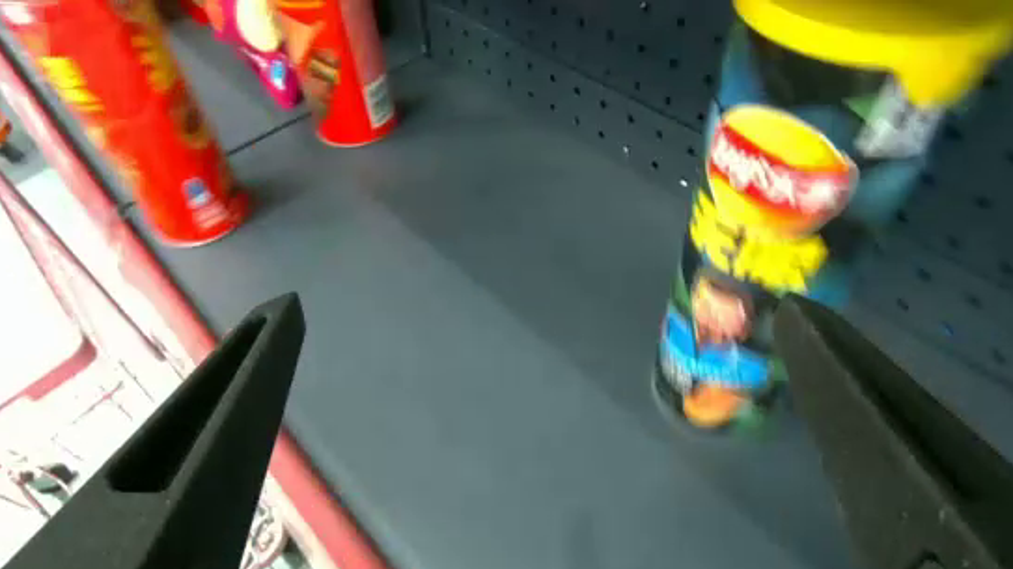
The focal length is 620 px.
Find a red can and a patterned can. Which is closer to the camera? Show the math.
Red can: pixel (334, 49), depth ≈ 41.5 cm
Patterned can: pixel (840, 84), depth ≈ 16.3 cm
Depths: 16.3 < 41.5
Closer: patterned can
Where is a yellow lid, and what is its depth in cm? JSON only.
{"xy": [935, 40], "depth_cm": 14.8}
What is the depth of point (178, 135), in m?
0.364
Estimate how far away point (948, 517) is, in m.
0.077
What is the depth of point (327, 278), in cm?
40.1
